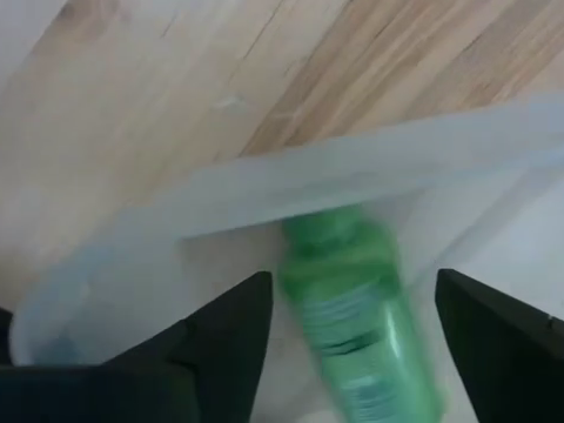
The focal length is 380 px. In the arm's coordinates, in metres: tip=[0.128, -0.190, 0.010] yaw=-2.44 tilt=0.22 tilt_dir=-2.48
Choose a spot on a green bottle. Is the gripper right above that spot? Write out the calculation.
Green bottle: at (350, 308)
Going straight down, the gripper lands at: (358, 280)
Offset right in the image: about -0.002 m
Offset up in the image: about -0.009 m
Image right, in the arm's axes = (cos(yaw), sin(yaw)) = (cos(-2.44), sin(-2.44)) = (-0.764, -0.645)
Image up, in the arm's axes = (-sin(yaw), cos(yaw)) = (0.645, -0.764)
Move = offset right * image right + offset up * image up = -0.002 * (-0.764, -0.645) + (-0.009) * (0.645, -0.764) = (-0.004, 0.008) m
Goal = tip + move = (0.128, -0.190) + (-0.004, 0.008) = (0.124, -0.182) m
Length of the move = sqrt((-0.004)^2 + 0.008^2) = 0.009 m
Lined up (within 0.02 m)? 0.009 < 0.02, so yes
